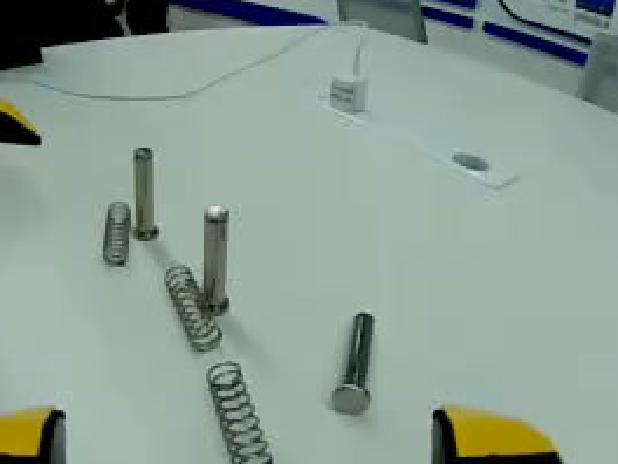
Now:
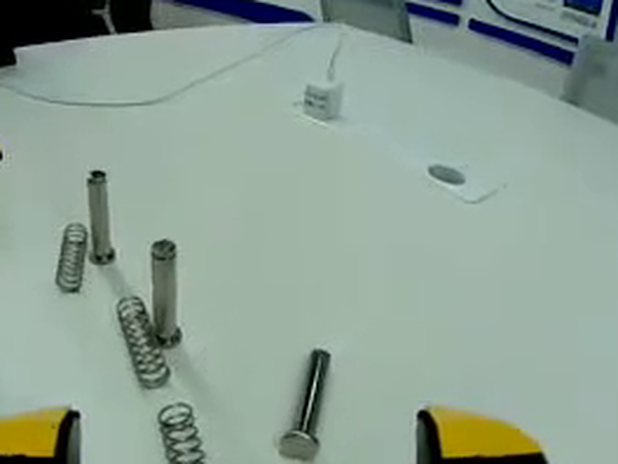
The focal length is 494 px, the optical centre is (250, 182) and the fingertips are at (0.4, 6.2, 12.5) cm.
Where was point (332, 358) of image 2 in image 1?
[374, 321]
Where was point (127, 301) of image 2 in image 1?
[176, 270]
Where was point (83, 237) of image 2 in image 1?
[126, 215]
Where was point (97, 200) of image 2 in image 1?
[143, 176]
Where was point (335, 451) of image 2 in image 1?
[382, 408]
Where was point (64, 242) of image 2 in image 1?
[108, 220]
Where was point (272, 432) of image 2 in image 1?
[321, 389]
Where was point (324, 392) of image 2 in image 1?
[370, 351]
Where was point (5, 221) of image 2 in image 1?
[45, 203]
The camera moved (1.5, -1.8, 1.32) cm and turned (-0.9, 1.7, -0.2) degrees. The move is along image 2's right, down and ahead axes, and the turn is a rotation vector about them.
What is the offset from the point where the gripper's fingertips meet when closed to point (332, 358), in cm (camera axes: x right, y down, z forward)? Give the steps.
In image 1: (374, 321)
Lens distortion: small
With the camera's turn undone = (374, 321) rotated by (0.9, -1.7, 0.2) degrees = (358, 312)
Disparity in y = 312 − 358 = -46 px
Pixels from centre = 312 − 182 = 130 px
Depth = (focal length × move down − pixels from centre × move ahead) / disparity = (494 × (-1.8) − 130 × 1.32) / (-46) = (-889.2 − 171.6) / (-46) = -1060.8 / (-46) = 23.1 cm
Right of the camera ≈ 4.0 cm
Down from the camera ≈ 8.6 cm
Offset = (right, down, depth) − fingertips = (4.0, 8.6, 23.1) − (0.4, 6.2, 12.5) = (3.6, 2.4, 10.6) cm
Is that point where the fingertips would close? no
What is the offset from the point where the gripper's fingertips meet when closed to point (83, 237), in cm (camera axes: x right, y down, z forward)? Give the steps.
In image 1: (126, 215)
Lens distortion: small
With the camera's turn undone = (126, 215) rotated by (0.9, -1.7, 0.2) degrees = (110, 207)
Disparity in y = 207 − 237 = -30 px
Pixels from centre = 207 − 182 = 25 px
Depth = (focal length × move down − pixels from centre × move ahead) / disparity = (494 × (-1.8) − 25 × 1.32) / (-30) = (-889.2 − 33) / (-30) = -922.2 / (-30) = 30.7 cm
Right of the camera ≈ -10.9 cm
Down from the camera ≈ 3.6 cm
Offset = (right, down, depth) − fingertips = (-10.9, 3.6, 30.7) − (0.4, 6.2, 12.5) = (-11.3, -2.6, 18.2) cm
Is that point where the fingertips would close? no
